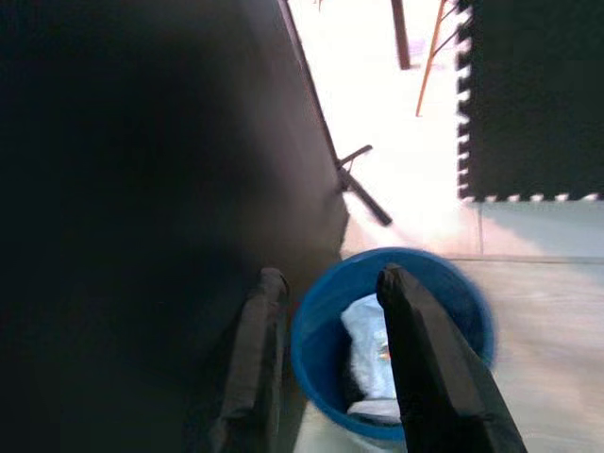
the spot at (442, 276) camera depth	57 centimeters
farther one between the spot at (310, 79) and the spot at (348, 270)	the spot at (310, 79)
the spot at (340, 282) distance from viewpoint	65 centimeters
